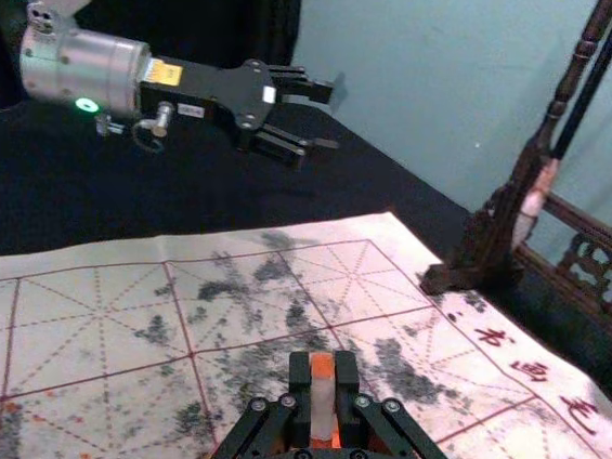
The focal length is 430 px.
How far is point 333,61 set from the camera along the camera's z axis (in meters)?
0.774

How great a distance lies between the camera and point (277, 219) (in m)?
0.429

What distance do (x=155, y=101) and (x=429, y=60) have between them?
39.6 centimetres

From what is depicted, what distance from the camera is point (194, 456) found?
0.212 m

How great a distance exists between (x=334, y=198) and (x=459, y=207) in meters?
0.162

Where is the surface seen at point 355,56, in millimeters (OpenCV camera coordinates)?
(83, -289, 710)

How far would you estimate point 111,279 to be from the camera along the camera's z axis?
310 millimetres

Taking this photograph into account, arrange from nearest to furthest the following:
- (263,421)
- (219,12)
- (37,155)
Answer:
(263,421) < (37,155) < (219,12)

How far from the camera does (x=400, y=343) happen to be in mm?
304

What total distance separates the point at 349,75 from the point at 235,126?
1.612 feet

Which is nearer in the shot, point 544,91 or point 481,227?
point 481,227

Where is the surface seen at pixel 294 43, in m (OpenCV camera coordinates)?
(-0.025, -0.395, 0.901)

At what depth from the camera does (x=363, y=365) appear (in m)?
0.280

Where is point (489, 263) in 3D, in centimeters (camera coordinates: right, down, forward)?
(15.2, 2.8, 35.5)

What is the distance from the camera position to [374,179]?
1.839ft

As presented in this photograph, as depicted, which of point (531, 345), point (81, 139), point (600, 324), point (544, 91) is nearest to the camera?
point (600, 324)

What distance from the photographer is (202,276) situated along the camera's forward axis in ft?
1.086

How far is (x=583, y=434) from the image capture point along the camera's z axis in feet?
0.825

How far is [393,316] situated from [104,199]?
287 mm

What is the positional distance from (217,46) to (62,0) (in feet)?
2.269

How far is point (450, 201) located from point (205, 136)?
340 millimetres

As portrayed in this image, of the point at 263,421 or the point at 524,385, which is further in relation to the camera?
the point at 524,385

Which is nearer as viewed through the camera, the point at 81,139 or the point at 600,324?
the point at 600,324
